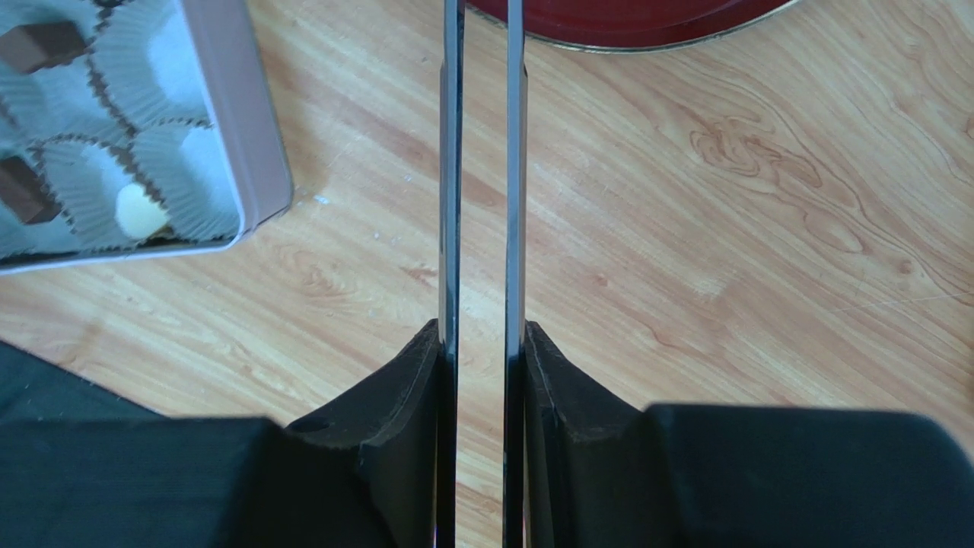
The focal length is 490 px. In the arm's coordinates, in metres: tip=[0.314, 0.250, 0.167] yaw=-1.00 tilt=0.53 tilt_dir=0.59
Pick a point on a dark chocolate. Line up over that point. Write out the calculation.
Dark chocolate: at (25, 196)
Spot straight below the gripper: (484, 213)
Error right in the picture ≈ -0.260 m
Error up in the picture ≈ 0.016 m
Picture right, in the arm's axes = (cos(yaw), sin(yaw)) = (cos(-1.00), sin(-1.00)) = (0.540, -0.841)
Picture up, in the arm's axes = (-sin(yaw), cos(yaw)) = (0.841, 0.540)
Move = error right · picture right + error up · picture up = -0.260 · (0.540, -0.841) + 0.016 · (0.841, 0.540) = (-0.127, 0.227) m
Target = tip + move = (0.314, 0.250) + (-0.127, 0.227) = (0.187, 0.477) m
Length of the move = √((-0.127)² + 0.227²) = 0.260 m
Lined up before the move (within 0.02 m)? 0.260 ≥ 0.02, so no
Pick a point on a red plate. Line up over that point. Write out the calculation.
Red plate: at (634, 25)
Spot straight below the gripper: (484, 213)
Error right in the picture ≈ 0.075 m
Error up in the picture ≈ 0.099 m
Picture right, in the arm's axes = (cos(yaw), sin(yaw)) = (cos(-1.00), sin(-1.00)) = (0.540, -0.841)
Picture up, in the arm's axes = (-sin(yaw), cos(yaw)) = (0.841, 0.540)
Move = error right · picture right + error up · picture up = 0.075 · (0.540, -0.841) + 0.099 · (0.841, 0.540) = (0.124, -0.010) m
Target = tip + move = (0.314, 0.250) + (0.124, -0.010) = (0.438, 0.240) m
Length of the move = √(0.124² + (-0.010)²) = 0.124 m
Lined up before the move (within 0.02 m)? 0.124 ≥ 0.02, so no
